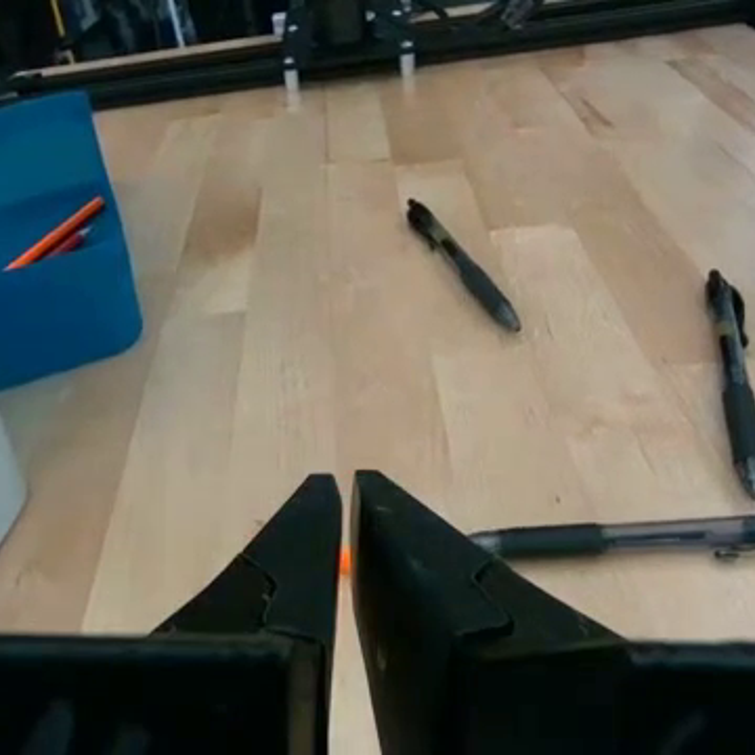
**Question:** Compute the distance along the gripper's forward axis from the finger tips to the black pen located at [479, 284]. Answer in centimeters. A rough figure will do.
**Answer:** 25

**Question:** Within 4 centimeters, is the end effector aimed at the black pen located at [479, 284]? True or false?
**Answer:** false

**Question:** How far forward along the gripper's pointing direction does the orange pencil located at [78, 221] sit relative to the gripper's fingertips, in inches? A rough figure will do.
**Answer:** 15

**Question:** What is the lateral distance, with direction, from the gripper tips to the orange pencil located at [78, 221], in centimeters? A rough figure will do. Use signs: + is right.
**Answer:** -15

